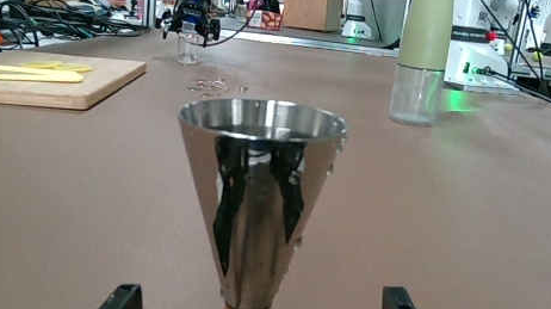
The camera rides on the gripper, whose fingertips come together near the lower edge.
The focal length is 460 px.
vertical gripper-frame offset to the small metal jigger at (260, 155), in inches? Up 2.3 inches.
